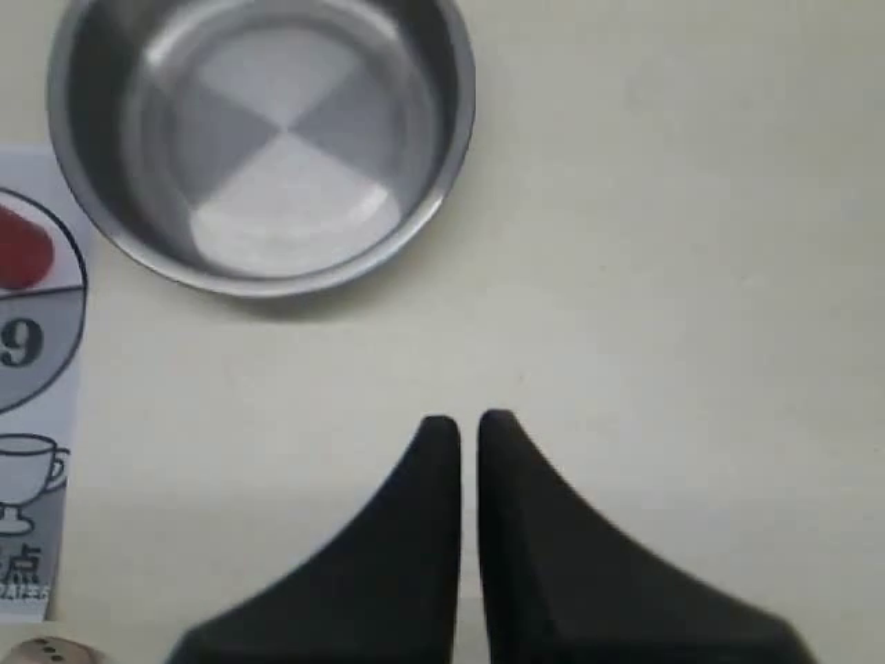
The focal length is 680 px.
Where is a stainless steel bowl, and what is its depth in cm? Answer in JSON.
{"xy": [262, 126], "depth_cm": 33.7}
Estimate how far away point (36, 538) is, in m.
0.303
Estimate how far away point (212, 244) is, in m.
0.326
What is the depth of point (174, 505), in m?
0.308
